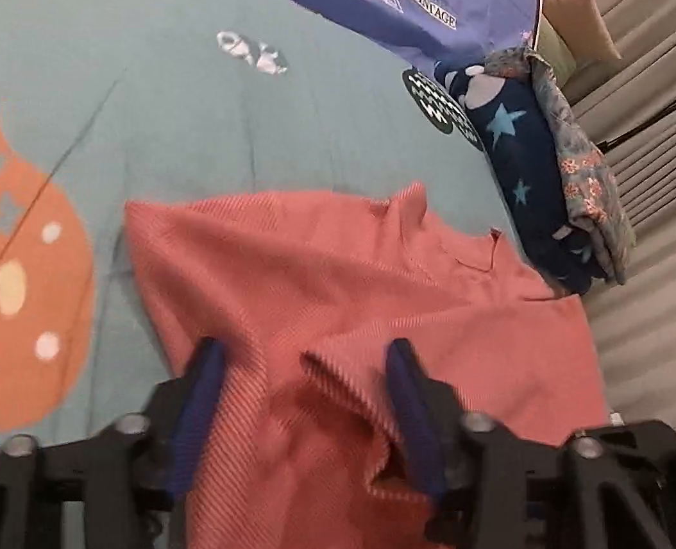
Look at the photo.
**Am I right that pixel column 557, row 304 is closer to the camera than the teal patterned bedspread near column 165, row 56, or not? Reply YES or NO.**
NO

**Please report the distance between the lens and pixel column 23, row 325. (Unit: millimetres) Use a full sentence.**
Pixel column 23, row 325 appears at a camera distance of 93 mm.

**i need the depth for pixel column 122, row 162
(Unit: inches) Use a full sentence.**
The depth of pixel column 122, row 162 is 5.2 in.

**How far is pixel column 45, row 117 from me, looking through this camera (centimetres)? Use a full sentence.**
Pixel column 45, row 117 appears at a camera distance of 12.3 cm.

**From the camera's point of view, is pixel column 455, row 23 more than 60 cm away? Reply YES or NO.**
YES

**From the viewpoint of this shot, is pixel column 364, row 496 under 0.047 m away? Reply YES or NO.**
NO

